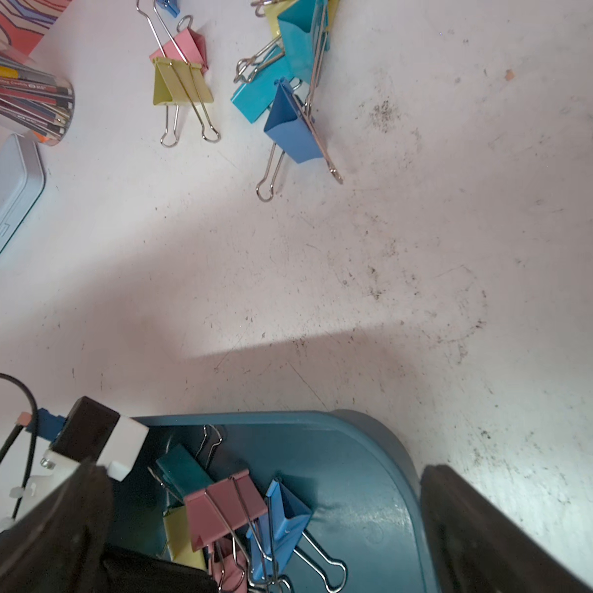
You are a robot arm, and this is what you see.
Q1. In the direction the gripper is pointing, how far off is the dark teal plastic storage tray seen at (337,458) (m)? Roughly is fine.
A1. 0.09

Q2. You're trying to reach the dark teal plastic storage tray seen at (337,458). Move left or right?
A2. right

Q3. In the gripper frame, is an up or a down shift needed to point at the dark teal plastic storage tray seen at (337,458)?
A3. down

